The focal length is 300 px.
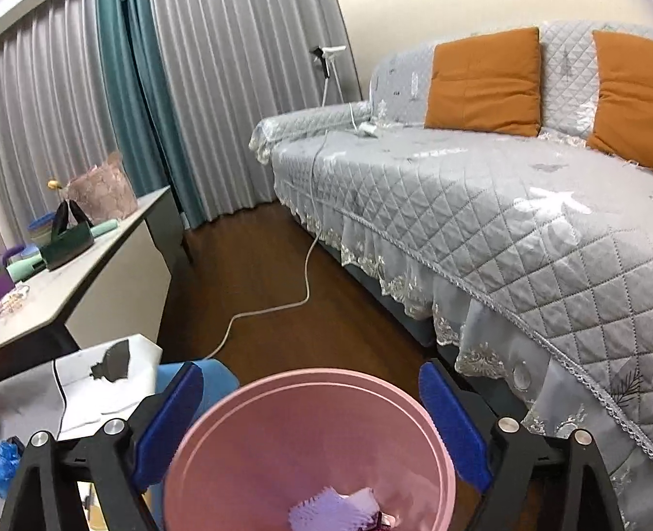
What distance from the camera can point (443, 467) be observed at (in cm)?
18.1

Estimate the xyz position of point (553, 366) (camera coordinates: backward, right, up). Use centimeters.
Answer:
(-24.2, 25.1, -10.3)

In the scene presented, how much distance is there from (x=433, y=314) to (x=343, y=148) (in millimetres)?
553

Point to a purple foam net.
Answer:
(330,513)

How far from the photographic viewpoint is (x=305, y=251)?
1255 mm

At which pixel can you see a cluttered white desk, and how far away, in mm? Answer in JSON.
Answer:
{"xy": [68, 289], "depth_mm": 306}

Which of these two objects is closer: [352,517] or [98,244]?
[352,517]

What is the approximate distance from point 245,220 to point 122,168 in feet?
3.766

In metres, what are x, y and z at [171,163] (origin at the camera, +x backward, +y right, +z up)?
(-1.766, -1.047, 0.718)

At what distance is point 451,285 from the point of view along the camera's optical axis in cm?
41.3

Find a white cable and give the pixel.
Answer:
(262, 311)

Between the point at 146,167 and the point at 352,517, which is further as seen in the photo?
the point at 146,167

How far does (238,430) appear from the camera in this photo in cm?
27.9

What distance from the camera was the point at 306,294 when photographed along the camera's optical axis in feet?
3.151

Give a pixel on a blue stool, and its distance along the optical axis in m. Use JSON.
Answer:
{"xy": [218, 381], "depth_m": 0.401}

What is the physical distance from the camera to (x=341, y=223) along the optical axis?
30.46 inches

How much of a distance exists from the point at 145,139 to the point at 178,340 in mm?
1537

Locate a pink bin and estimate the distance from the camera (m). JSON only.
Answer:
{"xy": [223, 435], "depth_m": 0.265}

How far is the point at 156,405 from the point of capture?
7.6 cm

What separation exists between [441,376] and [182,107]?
218.0 cm

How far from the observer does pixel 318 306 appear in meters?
0.891

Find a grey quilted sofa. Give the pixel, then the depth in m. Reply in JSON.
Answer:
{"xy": [529, 221], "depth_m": 0.254}

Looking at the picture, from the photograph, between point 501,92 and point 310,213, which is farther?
point 310,213
